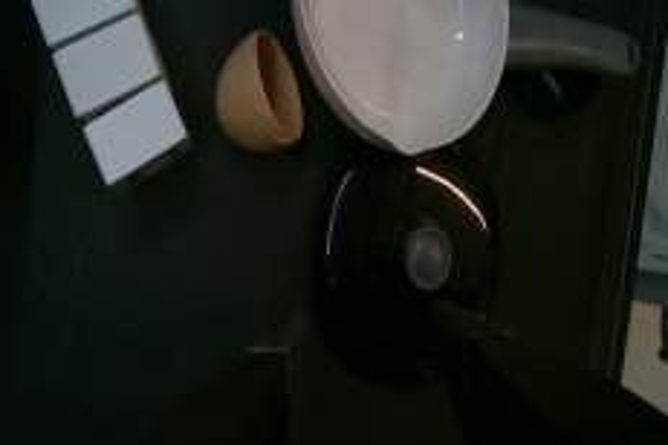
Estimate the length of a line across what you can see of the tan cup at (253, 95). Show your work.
Physical size ≈ 3.9 cm
Endpoints: (217, 110), (293, 80)
Size in the image = √((293 − 217)² + (110 − 80)²) = 82 px
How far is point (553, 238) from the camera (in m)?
0.279
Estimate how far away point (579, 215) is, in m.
0.283
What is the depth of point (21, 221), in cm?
20.4
